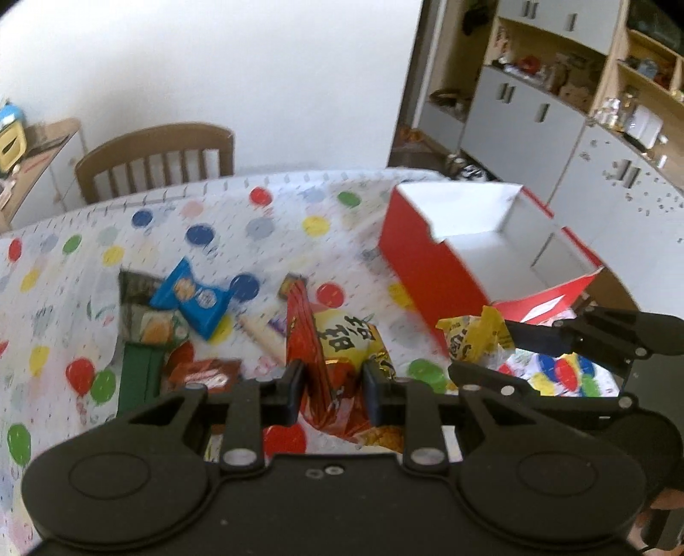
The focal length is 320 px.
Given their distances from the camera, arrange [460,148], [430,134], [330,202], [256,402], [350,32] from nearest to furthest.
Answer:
[256,402], [330,202], [350,32], [460,148], [430,134]

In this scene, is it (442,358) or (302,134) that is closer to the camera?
(442,358)

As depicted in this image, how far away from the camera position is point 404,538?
0.130 ft

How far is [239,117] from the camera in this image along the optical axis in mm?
1005

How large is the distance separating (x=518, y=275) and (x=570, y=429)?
483 mm

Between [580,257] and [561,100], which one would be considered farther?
[561,100]

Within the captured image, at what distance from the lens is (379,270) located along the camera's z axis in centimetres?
43.2

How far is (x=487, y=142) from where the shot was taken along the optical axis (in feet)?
6.784

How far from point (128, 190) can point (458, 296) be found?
87.4 centimetres

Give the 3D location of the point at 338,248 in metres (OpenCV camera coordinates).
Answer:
(0.004, -0.061, 0.451)

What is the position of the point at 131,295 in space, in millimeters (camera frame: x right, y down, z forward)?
(-223, 4, 298)

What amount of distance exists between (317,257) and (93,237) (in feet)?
1.231

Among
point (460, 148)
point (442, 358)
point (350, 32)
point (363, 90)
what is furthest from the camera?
point (460, 148)

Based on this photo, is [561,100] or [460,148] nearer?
[561,100]

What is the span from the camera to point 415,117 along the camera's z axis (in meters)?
2.712

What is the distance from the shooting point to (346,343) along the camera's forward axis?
0.149m

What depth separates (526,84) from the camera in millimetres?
1542

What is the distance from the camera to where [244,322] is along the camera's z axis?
349 millimetres

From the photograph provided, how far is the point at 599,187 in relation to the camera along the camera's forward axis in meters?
1.306

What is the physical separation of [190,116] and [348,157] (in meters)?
0.687

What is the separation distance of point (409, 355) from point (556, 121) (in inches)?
81.01

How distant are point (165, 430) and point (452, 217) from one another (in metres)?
0.492

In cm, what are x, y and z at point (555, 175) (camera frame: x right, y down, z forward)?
(140.7, -74.6, 159.2)
